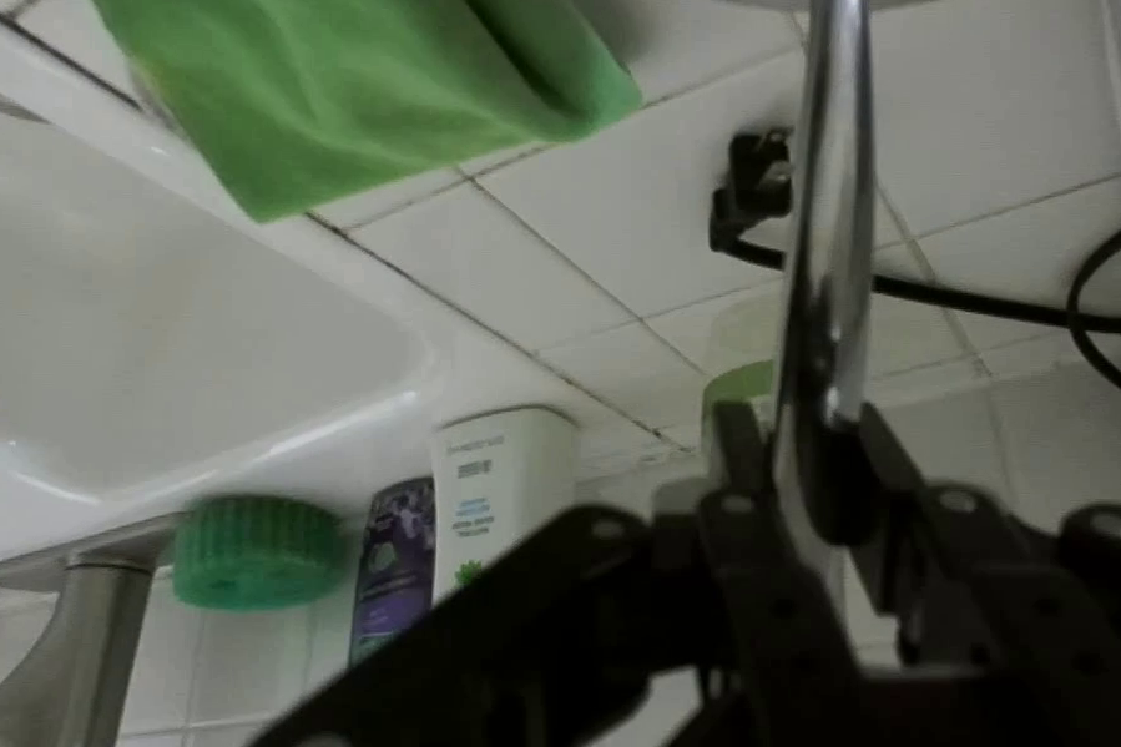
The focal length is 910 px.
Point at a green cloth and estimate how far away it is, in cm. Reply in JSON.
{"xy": [362, 45], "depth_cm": 20.1}
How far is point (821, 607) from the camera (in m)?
0.097
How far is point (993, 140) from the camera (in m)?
0.283
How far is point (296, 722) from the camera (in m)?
0.087
